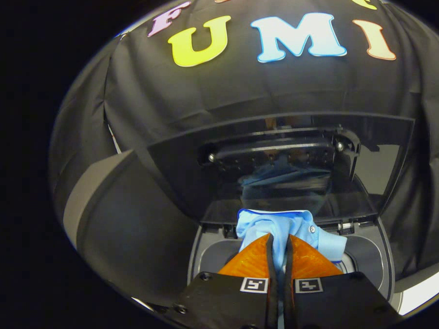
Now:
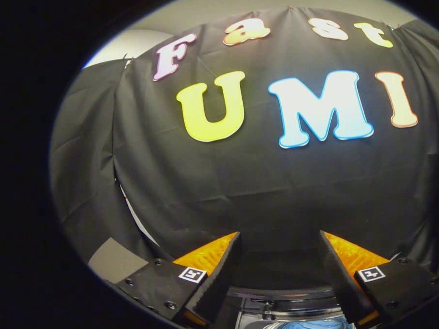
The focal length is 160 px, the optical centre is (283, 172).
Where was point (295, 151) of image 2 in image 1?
[272, 64]
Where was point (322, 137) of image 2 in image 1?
[297, 53]
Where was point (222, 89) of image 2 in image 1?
[209, 28]
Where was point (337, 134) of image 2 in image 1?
[312, 52]
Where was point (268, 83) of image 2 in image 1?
[251, 21]
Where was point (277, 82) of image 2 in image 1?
[260, 19]
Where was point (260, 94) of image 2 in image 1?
[243, 28]
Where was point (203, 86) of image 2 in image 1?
[193, 29]
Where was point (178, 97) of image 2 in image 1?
[169, 41]
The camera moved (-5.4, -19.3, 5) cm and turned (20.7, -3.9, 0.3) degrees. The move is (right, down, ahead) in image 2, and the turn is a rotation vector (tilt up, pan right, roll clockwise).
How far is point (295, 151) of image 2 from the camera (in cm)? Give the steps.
Match in image 1: (272, 64)
Lens distortion: too large to triangulate
Depth ≈ 59.1 cm
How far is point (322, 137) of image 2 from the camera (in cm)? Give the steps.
Match in image 1: (297, 53)
Lens distortion: too large to triangulate
Depth ≈ 56.6 cm
